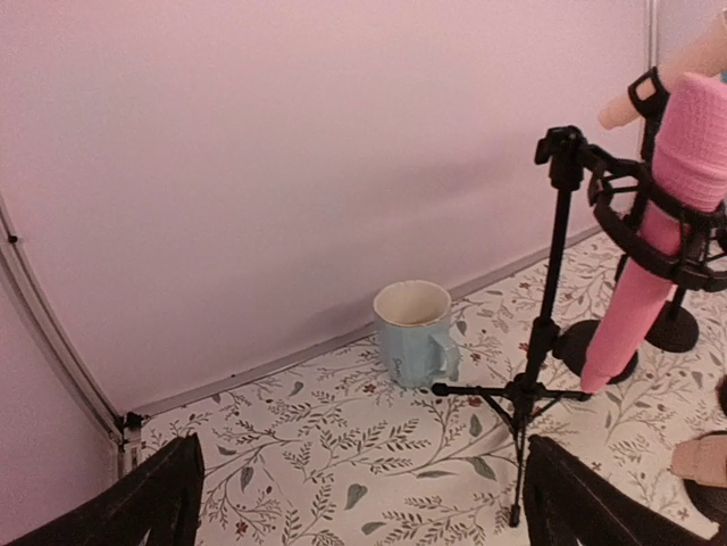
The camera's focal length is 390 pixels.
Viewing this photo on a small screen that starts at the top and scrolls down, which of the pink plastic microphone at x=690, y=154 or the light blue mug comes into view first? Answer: the pink plastic microphone
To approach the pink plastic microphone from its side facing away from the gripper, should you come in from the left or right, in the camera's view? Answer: right
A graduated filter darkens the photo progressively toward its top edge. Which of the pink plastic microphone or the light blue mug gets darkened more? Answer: the pink plastic microphone
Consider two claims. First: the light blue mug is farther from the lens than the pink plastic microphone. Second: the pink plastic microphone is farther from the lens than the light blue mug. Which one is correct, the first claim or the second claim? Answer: the first claim
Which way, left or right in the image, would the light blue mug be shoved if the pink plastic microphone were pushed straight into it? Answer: left
